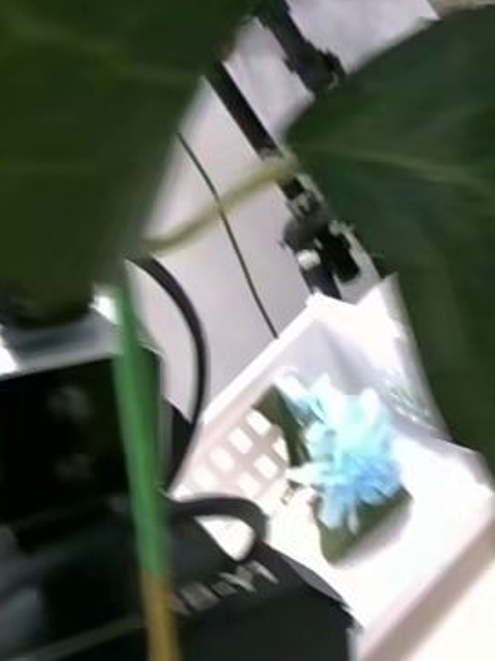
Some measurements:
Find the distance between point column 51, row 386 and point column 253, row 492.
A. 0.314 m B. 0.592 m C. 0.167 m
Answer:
B. 0.592 m
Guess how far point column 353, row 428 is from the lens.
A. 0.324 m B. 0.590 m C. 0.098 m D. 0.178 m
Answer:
B. 0.590 m
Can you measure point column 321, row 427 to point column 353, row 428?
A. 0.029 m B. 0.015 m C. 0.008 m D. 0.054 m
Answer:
A. 0.029 m
